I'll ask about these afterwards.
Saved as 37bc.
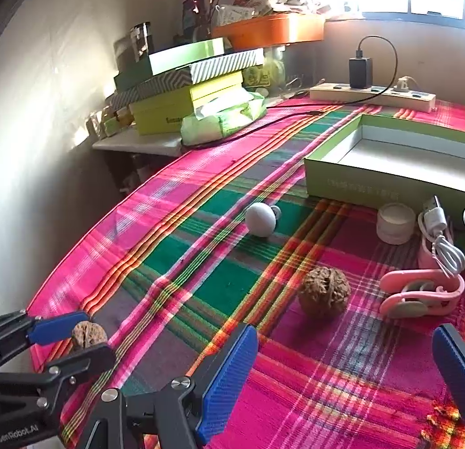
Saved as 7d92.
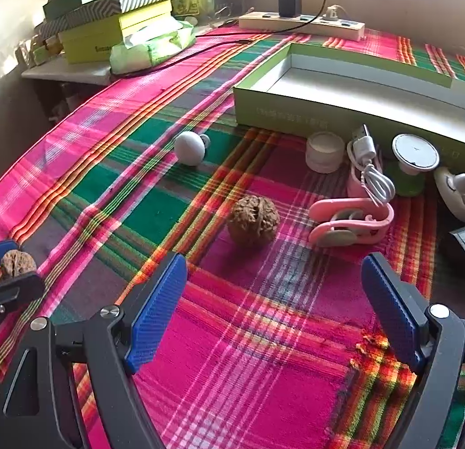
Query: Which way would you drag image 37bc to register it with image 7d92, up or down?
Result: up
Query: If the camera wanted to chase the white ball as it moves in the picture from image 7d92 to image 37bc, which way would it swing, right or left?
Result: right
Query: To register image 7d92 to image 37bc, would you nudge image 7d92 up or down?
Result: down
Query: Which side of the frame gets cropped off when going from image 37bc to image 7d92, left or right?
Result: left
